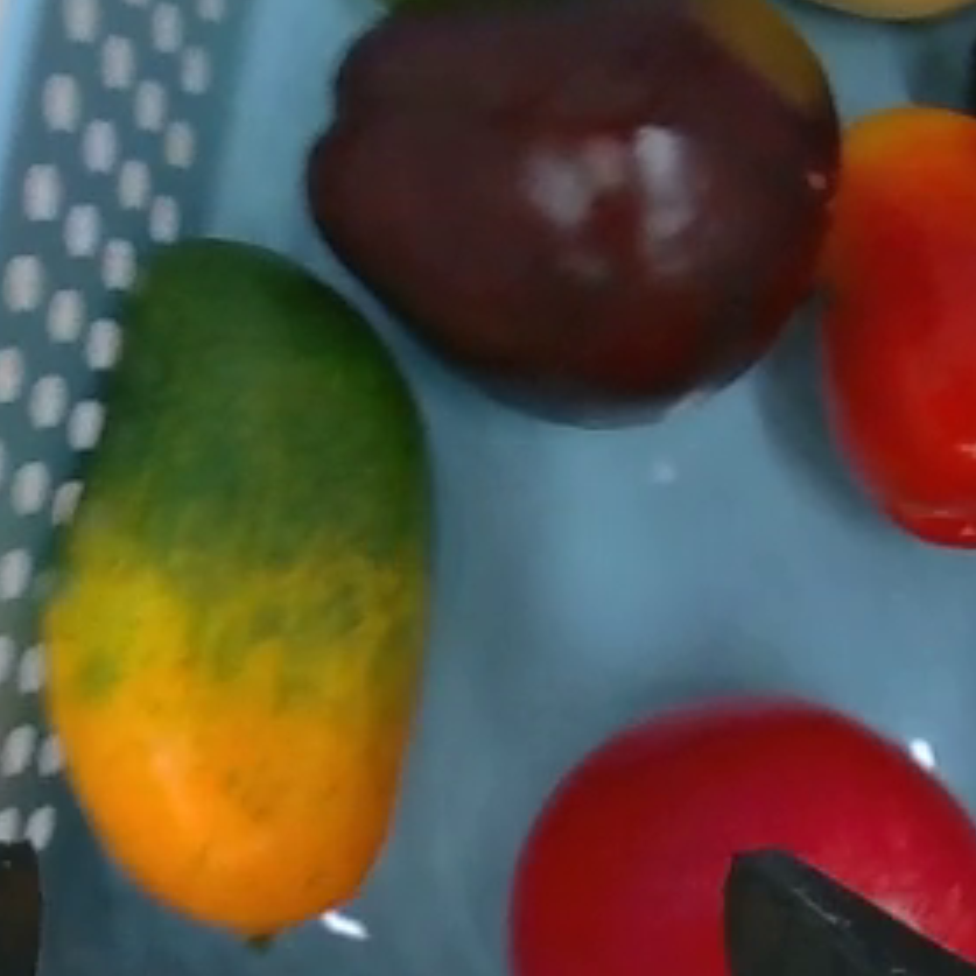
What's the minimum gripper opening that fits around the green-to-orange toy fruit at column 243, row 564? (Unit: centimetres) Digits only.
6.3
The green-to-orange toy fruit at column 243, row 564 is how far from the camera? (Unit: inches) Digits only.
8.5
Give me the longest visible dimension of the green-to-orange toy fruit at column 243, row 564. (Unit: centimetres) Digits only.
10.9
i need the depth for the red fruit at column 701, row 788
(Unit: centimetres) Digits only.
20.6
